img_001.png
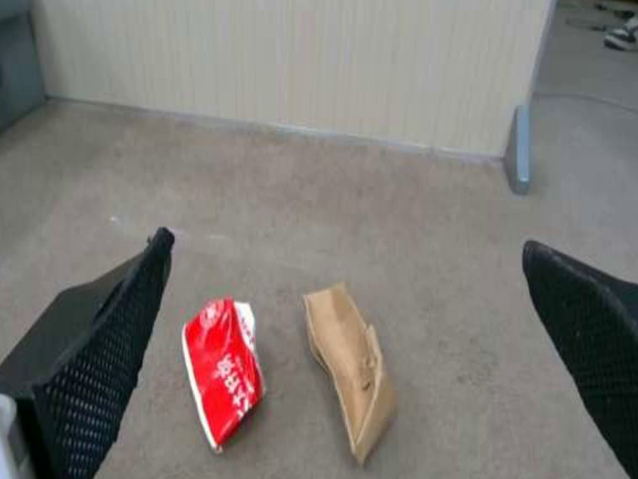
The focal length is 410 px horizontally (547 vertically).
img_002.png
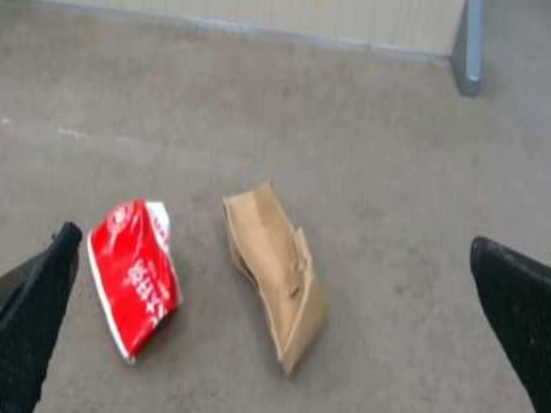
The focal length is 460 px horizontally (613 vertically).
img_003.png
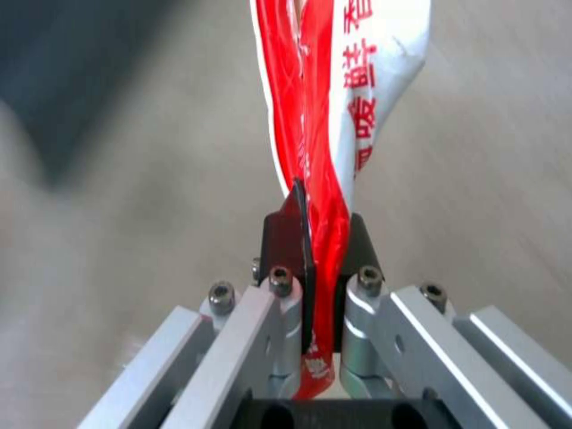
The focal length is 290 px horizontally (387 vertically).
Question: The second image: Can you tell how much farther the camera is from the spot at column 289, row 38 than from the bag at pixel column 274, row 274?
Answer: 55.8 cm.

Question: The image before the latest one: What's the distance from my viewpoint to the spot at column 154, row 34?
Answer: 101.9 cm.

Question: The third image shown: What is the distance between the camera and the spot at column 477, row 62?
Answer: 32.2 cm.

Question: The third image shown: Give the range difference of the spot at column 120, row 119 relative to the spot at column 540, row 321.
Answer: 37.2 cm.

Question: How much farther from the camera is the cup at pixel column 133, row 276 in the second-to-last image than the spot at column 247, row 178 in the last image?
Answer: 9.3 cm.

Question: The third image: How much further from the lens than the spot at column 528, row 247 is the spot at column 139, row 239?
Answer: 20.3 cm.

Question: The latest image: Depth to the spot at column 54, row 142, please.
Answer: 57.8 cm.

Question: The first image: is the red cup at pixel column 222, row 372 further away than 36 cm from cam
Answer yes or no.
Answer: Yes.

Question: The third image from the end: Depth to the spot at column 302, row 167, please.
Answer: 96.9 cm.

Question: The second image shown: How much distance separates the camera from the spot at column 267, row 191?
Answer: 59.4 cm.

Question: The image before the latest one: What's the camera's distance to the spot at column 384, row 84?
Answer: 97.0 cm.

